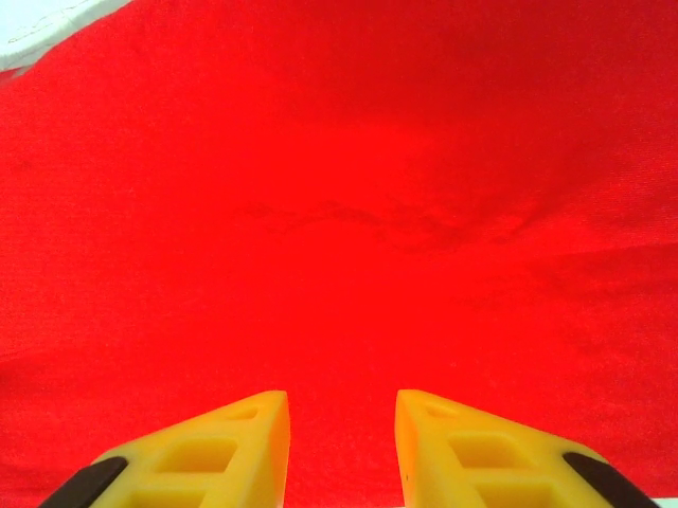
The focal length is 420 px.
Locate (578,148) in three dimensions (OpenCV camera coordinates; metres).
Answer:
(0.076, -0.033, 0.129)

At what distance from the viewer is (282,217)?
0.156 metres

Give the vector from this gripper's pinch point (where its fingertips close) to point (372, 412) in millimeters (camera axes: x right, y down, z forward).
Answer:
(15, 33, 87)

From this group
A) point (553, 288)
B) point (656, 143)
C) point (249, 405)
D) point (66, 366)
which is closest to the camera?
point (249, 405)

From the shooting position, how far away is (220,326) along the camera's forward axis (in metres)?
0.180

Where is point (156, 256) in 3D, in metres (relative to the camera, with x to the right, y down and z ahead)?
(-0.075, 0.001, 0.175)

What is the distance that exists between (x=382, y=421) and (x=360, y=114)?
127mm

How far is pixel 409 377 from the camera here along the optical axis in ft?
0.557

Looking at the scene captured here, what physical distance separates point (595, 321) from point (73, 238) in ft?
0.694

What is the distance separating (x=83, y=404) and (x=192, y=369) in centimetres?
7.6

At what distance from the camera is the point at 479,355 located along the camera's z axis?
16.0cm

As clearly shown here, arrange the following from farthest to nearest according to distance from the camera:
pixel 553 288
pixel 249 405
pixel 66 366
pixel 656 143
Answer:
pixel 66 366 → pixel 553 288 → pixel 656 143 → pixel 249 405

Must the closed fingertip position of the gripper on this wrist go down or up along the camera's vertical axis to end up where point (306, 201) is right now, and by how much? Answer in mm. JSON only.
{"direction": "up", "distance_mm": 55}

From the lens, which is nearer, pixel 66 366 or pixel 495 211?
pixel 495 211

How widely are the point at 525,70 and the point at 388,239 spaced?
0.224 feet

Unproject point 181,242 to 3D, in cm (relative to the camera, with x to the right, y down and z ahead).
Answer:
(-6.2, -0.5, 17.0)

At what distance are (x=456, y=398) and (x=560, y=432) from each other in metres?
0.041

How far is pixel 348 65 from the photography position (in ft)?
0.436

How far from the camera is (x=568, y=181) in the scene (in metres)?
0.132

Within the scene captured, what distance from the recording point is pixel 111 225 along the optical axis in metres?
0.174

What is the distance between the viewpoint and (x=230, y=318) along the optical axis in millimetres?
178

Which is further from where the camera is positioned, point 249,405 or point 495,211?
point 495,211

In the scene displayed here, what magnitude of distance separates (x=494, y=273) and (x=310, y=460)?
124mm

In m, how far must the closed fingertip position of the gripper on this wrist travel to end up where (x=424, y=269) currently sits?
0.073

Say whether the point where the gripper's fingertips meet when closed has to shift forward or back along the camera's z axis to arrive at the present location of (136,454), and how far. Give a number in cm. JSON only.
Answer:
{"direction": "back", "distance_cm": 2.8}

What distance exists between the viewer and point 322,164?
0.146 meters
